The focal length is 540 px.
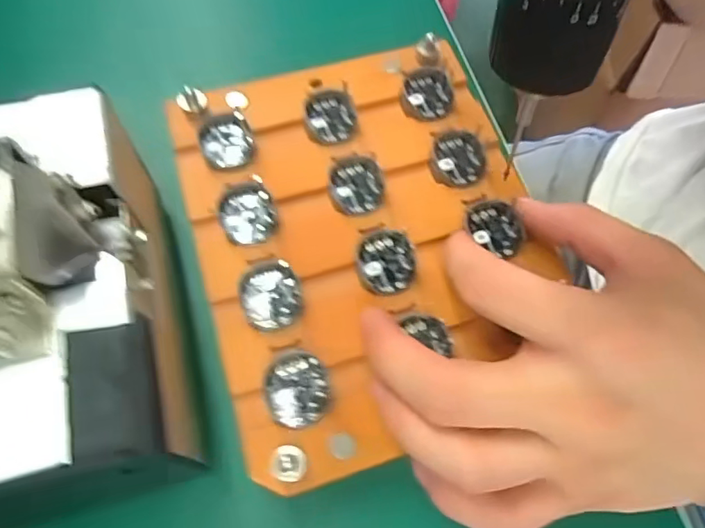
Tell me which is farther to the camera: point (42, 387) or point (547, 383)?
point (547, 383)

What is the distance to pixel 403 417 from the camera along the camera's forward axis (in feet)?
0.608

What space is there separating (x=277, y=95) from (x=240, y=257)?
89 millimetres

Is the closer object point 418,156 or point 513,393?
point 513,393

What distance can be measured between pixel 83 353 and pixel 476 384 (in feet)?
0.386

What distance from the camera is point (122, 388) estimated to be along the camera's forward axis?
0.148m

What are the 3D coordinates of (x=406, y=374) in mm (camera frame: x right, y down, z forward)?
(19, 38, 186)

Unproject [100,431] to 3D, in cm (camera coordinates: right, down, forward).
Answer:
(-6.4, 4.3, 14.3)

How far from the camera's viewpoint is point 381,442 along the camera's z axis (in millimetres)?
204

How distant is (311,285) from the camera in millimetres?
231

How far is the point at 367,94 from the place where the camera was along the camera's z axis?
0.272m

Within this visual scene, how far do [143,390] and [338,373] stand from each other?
0.278 feet

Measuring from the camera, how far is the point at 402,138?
26.3cm

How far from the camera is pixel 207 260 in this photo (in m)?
0.237

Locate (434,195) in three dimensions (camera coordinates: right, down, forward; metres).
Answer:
(0.038, -0.032, 0.250)

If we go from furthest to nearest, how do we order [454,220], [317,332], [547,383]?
1. [454,220]
2. [317,332]
3. [547,383]

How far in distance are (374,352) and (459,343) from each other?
1.76 inches

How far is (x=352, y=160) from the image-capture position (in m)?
0.253

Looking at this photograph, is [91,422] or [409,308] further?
[409,308]

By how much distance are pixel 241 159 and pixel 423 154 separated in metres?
0.086

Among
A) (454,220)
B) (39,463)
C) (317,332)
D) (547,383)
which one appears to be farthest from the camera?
(454,220)

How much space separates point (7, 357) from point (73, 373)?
0.060 ft

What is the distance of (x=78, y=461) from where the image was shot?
14.1 cm
